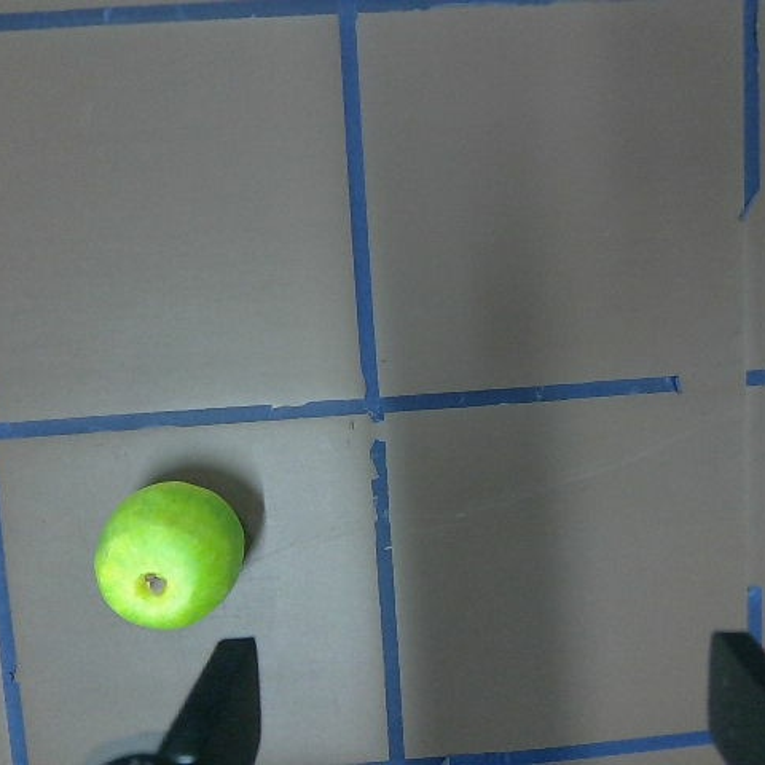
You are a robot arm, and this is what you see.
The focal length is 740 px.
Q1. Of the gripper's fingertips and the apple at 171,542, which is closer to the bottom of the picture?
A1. the gripper's fingertips

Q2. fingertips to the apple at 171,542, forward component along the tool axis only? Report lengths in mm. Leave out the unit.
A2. 236

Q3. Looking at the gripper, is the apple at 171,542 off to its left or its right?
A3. left

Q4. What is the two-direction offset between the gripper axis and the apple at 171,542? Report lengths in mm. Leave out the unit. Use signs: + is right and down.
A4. (-150, 55)

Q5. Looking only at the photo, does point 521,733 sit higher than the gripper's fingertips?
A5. no

